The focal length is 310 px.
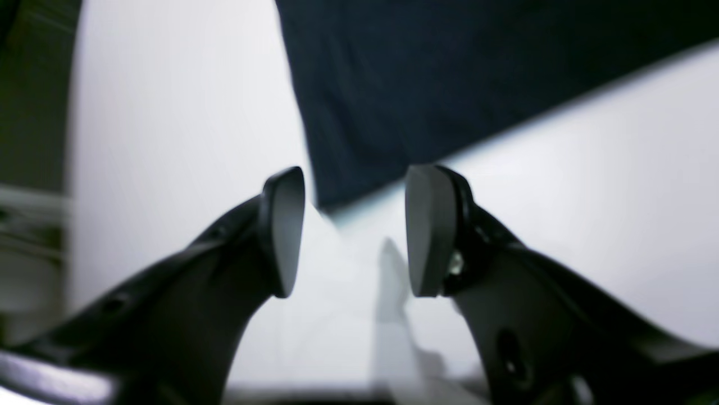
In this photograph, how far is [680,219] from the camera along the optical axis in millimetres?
120

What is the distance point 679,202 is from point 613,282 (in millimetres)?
41

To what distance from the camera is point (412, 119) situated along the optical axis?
7.59 inches

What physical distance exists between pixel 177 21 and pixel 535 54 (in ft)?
1.409

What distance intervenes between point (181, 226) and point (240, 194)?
0.107 meters

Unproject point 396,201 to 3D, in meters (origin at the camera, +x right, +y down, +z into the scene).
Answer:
(0.020, -0.003, 0.194)

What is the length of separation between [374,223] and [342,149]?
5.8 cm

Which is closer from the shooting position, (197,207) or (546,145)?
(546,145)

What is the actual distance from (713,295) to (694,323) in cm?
1.3

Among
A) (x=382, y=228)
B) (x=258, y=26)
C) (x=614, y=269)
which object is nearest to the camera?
(x=614, y=269)

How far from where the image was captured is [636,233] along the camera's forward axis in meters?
0.128

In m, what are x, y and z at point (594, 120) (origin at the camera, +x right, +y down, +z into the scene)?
(0.106, -0.040, 0.140)

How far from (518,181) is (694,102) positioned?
72 millimetres

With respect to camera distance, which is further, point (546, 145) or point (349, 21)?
point (349, 21)

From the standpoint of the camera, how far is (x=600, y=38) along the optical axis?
143mm

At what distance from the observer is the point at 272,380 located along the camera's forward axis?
0.772ft

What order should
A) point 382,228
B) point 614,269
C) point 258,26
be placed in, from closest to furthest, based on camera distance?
1. point 614,269
2. point 382,228
3. point 258,26

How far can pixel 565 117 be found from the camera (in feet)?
0.483

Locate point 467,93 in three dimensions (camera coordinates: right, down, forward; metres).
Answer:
(0.058, -0.065, 0.175)

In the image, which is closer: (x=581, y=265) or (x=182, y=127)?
(x=581, y=265)

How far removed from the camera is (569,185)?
0.145 meters

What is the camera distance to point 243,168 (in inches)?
10.87

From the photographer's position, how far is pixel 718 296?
114 millimetres
